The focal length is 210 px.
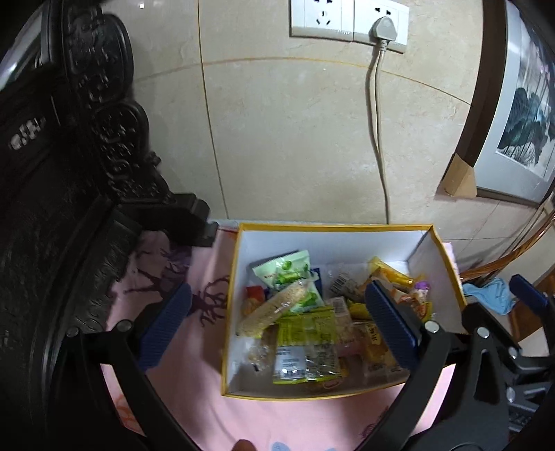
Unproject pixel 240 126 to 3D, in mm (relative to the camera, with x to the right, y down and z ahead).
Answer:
(-59, -153, 317)

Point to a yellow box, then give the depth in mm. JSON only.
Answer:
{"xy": [333, 227], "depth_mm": 300}

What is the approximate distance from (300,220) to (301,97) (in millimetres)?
268

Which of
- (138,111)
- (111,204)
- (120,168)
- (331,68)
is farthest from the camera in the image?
(111,204)

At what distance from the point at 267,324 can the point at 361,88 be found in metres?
0.36

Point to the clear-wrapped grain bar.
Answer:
[274,309]

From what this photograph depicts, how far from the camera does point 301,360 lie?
0.683ft

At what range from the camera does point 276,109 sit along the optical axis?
0.29m

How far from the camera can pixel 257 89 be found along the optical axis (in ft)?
0.89

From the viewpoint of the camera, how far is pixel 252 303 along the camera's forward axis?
28.8cm

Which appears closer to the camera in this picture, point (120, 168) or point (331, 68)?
point (331, 68)

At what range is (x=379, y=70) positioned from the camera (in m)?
0.23

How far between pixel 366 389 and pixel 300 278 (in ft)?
0.59

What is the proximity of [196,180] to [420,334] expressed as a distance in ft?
1.38

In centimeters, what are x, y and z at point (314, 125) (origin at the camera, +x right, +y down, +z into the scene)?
(5.9, -15.2, 31.1)

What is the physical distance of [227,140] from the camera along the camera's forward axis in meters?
0.34

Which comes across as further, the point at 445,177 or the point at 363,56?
the point at 445,177

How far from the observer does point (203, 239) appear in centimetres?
40.0

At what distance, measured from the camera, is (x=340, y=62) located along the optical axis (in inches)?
9.10
